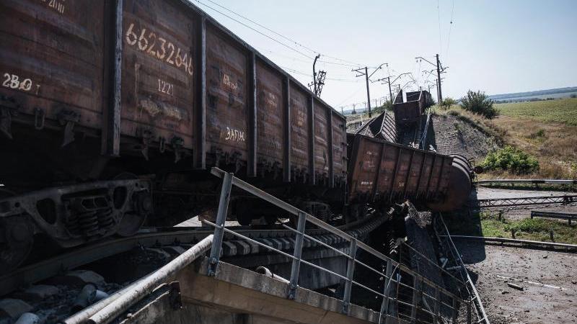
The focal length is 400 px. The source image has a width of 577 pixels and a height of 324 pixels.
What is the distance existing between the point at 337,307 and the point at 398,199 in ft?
34.7

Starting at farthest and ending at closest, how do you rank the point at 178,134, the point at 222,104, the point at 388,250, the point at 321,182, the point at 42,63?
the point at 388,250 → the point at 321,182 → the point at 222,104 → the point at 178,134 → the point at 42,63

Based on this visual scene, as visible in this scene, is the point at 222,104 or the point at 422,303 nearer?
the point at 222,104

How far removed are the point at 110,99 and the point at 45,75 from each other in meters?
0.68

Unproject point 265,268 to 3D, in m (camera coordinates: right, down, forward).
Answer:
(-0.26, 1.19, 4.45)

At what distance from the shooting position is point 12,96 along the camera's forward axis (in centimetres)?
300

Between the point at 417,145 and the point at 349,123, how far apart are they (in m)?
17.6

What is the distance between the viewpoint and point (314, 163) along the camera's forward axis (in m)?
9.61

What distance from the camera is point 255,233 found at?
6996mm

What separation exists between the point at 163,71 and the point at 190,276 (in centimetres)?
255

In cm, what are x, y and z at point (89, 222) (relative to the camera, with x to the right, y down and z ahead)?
(-189, 58, 381)

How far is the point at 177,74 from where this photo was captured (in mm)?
4945

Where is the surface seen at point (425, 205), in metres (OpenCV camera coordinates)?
(7.16, 2.27, 20.91)

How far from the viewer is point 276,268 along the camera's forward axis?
7.19 m

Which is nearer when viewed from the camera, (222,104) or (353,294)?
(222,104)

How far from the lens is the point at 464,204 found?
2378 centimetres

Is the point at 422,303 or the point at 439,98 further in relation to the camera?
the point at 439,98

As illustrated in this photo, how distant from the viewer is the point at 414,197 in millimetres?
17188

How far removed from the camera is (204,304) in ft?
12.2

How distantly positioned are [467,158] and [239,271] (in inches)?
1373

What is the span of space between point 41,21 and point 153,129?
153 centimetres

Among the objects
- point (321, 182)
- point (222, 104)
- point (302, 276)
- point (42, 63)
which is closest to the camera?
point (42, 63)

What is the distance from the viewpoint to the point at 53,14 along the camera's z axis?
11.0ft
